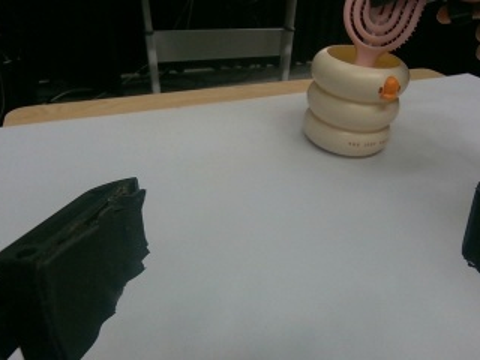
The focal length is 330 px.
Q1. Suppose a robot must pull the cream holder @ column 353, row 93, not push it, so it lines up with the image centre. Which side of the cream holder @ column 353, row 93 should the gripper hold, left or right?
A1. left

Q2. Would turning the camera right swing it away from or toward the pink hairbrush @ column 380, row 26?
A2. toward

